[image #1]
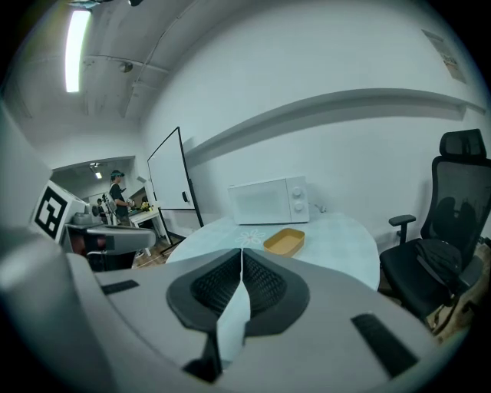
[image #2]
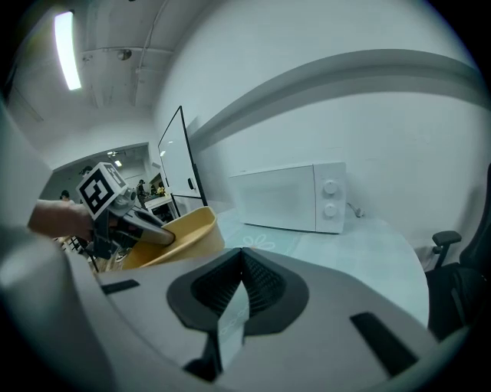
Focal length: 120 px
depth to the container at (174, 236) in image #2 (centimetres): 20.4
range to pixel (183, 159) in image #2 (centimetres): 102.7
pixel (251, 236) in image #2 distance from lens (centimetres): 47.6
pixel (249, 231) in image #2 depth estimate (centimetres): 51.8
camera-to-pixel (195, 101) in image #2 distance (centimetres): 88.3
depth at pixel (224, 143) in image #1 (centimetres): 111.5
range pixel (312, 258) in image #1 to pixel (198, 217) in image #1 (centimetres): 106.6
